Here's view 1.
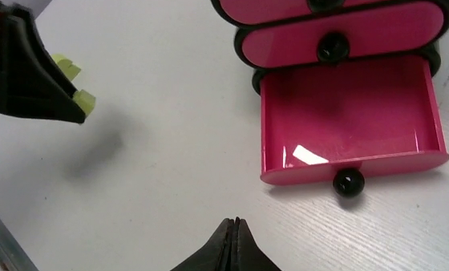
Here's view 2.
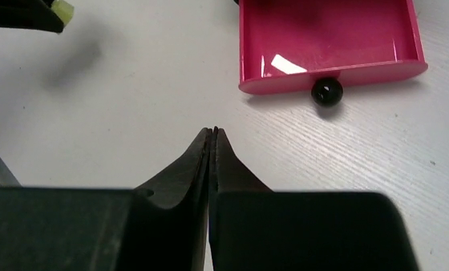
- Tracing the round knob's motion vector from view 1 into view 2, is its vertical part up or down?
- up
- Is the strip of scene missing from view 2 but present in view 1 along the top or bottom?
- top
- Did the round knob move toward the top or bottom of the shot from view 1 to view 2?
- top
